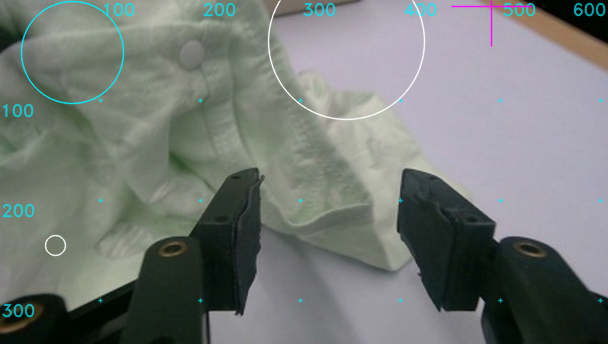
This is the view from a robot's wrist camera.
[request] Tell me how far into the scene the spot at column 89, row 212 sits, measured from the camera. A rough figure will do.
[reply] 12 cm from the camera.
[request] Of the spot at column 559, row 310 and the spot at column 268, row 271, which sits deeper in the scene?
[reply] The farther one is the spot at column 268, row 271.
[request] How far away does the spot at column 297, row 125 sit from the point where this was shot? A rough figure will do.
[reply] Roughly 12 cm.
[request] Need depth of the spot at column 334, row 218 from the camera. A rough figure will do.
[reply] The depth is 11 cm.
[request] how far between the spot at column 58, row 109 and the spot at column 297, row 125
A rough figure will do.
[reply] My estimate is 8 cm.
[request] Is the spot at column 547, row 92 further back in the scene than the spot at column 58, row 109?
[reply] Yes
